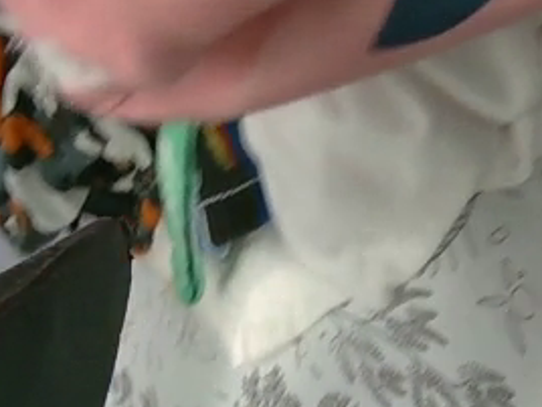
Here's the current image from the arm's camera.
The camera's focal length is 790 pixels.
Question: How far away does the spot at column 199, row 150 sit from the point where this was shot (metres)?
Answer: It's roughly 0.237 m from the lens.

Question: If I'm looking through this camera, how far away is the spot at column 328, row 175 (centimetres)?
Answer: Roughly 18.8 cm.

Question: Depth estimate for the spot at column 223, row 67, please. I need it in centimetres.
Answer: Estimated at 10.4 cm.

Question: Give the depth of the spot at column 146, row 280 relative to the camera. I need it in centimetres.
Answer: Estimated at 38.4 cm.

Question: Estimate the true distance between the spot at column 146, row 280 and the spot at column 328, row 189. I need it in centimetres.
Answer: Roughly 20.9 cm.

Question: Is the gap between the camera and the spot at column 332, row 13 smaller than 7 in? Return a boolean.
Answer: true

